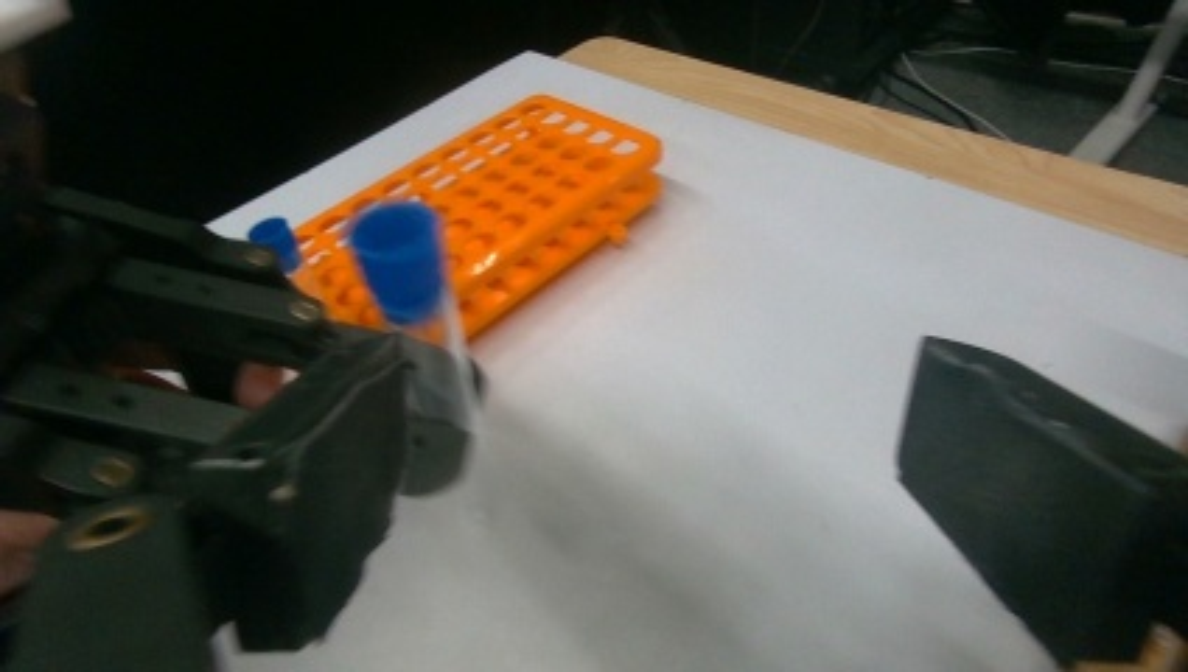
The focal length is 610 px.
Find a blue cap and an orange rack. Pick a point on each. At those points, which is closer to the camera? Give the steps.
Blue cap: at (399, 231), depth ≈ 10.7 cm
Orange rack: at (539, 186), depth ≈ 35.5 cm
Compare the depths: 10.7 < 35.5
Closer: blue cap
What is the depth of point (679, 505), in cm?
26.3
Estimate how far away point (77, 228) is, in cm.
14.8
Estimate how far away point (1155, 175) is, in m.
1.250
